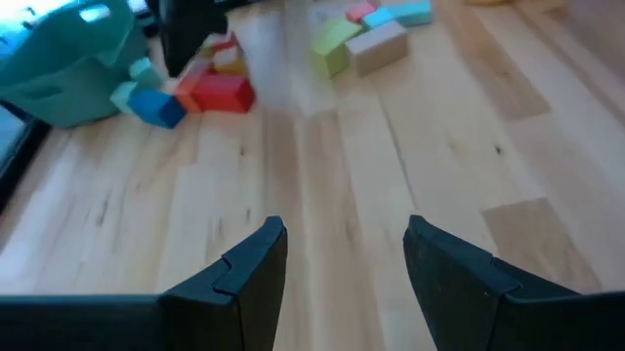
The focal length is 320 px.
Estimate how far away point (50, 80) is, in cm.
36.5
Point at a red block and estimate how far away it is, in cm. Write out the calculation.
Location: (225, 92)
Edge pixels: (193, 90), (254, 95)
Size in the image = √((254 - 193)² + (95 - 90)²) = 61 px
Actual size ≈ 6.9 cm
Distance from the camera = focal length × actual size / size in the image = 320 × 6.9 / 61 = 36.2 cm
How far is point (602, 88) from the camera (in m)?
0.264
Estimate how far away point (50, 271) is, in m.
0.296
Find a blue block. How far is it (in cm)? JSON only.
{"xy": [157, 107], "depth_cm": 35.6}
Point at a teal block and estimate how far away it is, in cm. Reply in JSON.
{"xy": [144, 74], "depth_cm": 42.0}
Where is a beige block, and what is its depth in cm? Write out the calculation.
Location: (378, 47)
Edge pixels: (352, 59), (406, 35)
Size in the image = √((406 - 352)² + (59 - 35)²) = 59 px
Actual size ≈ 6.3 cm
Distance from the camera = focal length × actual size / size in the image = 320 × 6.3 / 59 = 34.2 cm
